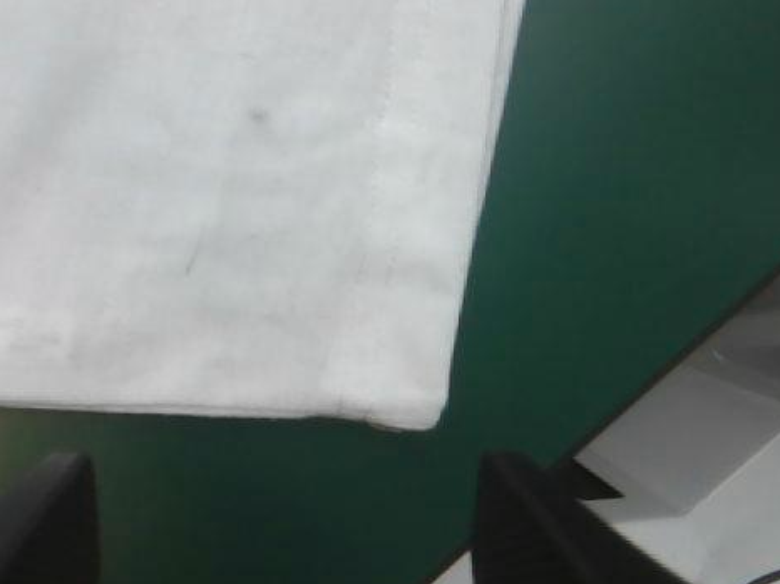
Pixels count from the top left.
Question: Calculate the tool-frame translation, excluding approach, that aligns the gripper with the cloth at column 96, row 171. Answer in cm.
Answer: left: 4.0, up: 3.4

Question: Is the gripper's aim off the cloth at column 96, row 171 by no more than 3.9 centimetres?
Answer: no

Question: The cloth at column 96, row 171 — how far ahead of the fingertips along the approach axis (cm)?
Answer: 7.1

